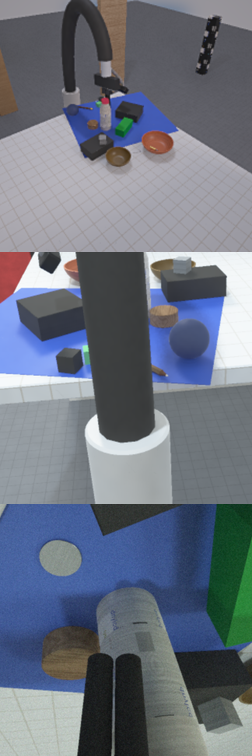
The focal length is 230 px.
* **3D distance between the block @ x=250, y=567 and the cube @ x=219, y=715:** 16.1 centimeters.
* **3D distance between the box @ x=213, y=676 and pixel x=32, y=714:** 23.2 centimeters.
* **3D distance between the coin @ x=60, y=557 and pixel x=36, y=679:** 14.8 centimeters.
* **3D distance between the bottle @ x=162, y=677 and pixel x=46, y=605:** 9.3 centimeters.
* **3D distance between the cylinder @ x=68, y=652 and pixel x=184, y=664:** 11.5 centimeters.
